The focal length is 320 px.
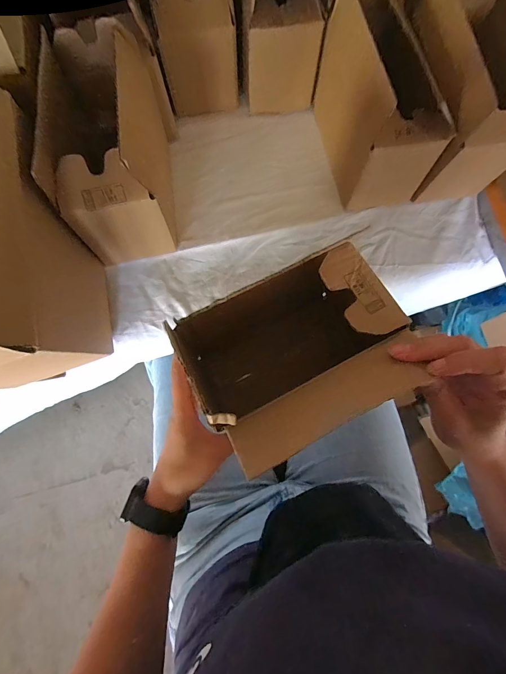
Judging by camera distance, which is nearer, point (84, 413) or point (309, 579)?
point (309, 579)

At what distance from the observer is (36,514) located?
946 mm

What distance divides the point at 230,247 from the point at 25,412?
873mm

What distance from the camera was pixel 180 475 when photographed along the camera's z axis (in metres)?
0.292

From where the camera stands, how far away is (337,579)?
0.786ft

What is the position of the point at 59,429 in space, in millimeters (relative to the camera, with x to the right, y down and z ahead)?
(-607, 291, 1006)

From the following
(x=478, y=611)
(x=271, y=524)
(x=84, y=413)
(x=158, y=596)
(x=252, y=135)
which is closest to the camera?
(x=478, y=611)

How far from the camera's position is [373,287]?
0.897 feet

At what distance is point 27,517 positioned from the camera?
0.944 meters

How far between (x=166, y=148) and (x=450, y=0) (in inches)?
13.74

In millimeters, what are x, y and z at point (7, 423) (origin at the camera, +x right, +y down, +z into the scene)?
(-700, 246, 910)

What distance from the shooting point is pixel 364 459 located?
0.478 meters

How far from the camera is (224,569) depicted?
366 millimetres

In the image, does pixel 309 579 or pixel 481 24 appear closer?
pixel 309 579

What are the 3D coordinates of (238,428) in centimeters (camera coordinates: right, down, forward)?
(-1.0, 6.7, 23.6)

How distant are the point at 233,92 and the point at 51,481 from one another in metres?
1.124

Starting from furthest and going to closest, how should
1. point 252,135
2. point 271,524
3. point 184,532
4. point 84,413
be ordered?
point 84,413 > point 252,135 > point 184,532 > point 271,524

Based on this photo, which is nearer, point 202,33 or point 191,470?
point 191,470

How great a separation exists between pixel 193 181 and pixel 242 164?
0.252ft

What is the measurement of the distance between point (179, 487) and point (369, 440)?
0.312 metres

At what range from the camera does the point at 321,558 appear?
10.14 inches

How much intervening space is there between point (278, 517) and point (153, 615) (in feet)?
0.506

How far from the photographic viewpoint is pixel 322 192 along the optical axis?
0.461m
